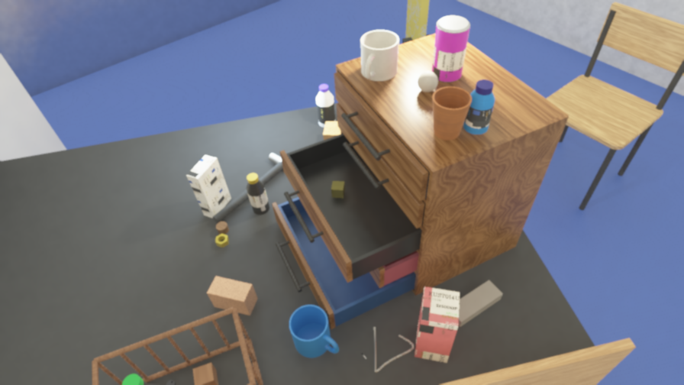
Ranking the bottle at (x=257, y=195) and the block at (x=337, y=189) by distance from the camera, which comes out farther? The bottle is further away.
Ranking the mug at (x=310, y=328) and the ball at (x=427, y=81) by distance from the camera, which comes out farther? The mug is further away.
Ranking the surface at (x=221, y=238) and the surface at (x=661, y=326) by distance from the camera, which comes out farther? The surface at (x=661, y=326) is further away.
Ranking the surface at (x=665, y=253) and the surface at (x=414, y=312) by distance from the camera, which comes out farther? The surface at (x=665, y=253) is further away.
